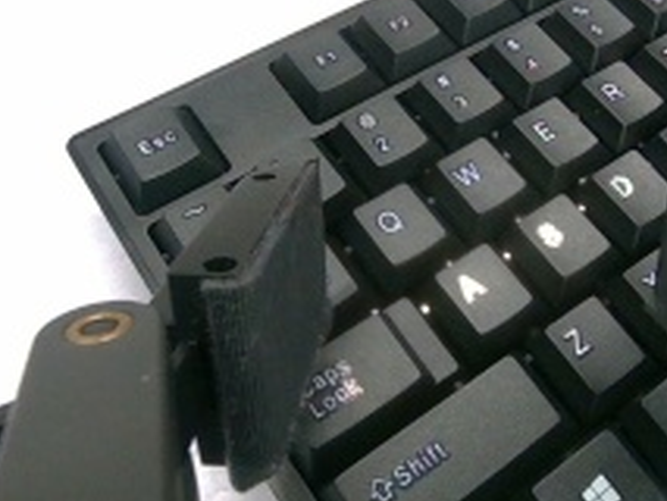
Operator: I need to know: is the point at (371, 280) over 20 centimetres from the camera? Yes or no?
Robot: no
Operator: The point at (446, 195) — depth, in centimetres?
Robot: ~12.8 centimetres
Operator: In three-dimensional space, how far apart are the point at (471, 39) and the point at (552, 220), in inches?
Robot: ~2.0 inches
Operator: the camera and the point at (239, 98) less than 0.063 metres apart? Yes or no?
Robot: no
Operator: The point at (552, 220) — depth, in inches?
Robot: ~4.8 inches
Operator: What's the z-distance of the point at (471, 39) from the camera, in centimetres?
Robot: ~14.9 centimetres
